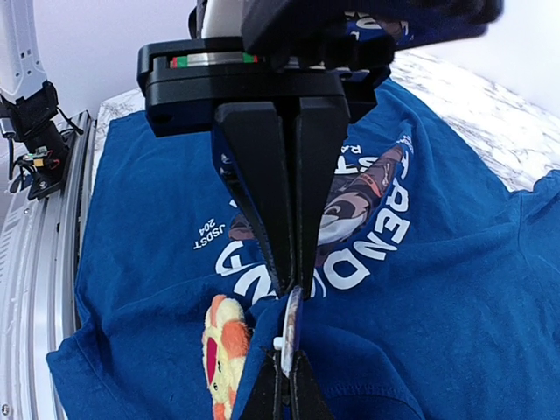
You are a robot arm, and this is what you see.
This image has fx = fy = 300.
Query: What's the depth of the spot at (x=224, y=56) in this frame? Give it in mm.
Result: Approximately 94 millimetres.
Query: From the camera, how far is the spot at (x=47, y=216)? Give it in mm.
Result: The spot at (x=47, y=216) sits about 306 millimetres away.
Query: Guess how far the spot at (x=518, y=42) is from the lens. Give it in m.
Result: 0.370 metres.
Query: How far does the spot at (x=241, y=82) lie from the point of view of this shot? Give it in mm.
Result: 94 millimetres.
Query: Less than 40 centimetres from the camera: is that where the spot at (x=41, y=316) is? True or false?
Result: true
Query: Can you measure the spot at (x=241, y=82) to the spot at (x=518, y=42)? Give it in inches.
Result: About 23.3 inches.
